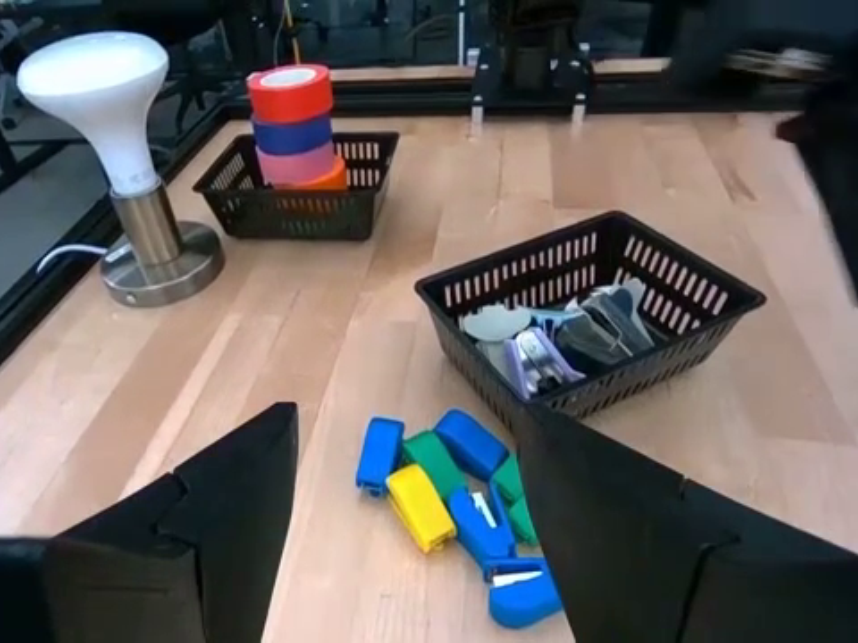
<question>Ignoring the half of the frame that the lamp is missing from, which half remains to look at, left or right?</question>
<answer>left</answer>
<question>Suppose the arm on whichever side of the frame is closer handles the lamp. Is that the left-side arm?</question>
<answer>yes</answer>
